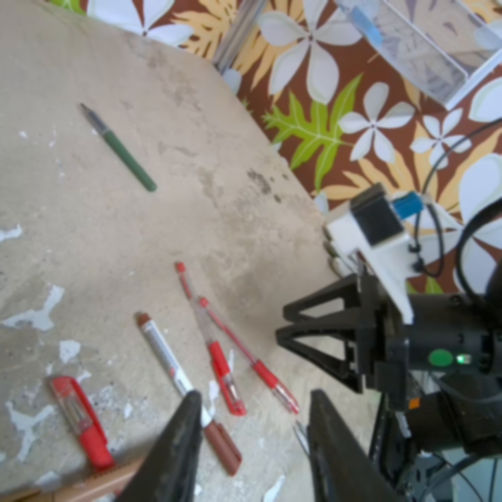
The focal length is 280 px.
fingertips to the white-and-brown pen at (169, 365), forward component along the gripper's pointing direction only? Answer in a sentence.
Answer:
Looking down the gripper's axis, the fingertips are behind the white-and-brown pen at (169, 365) by 105 millimeters.
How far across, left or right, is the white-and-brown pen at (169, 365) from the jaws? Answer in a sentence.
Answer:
Compared with the fingertips, the white-and-brown pen at (169, 365) sits off to the side by 71 millimeters to the left.
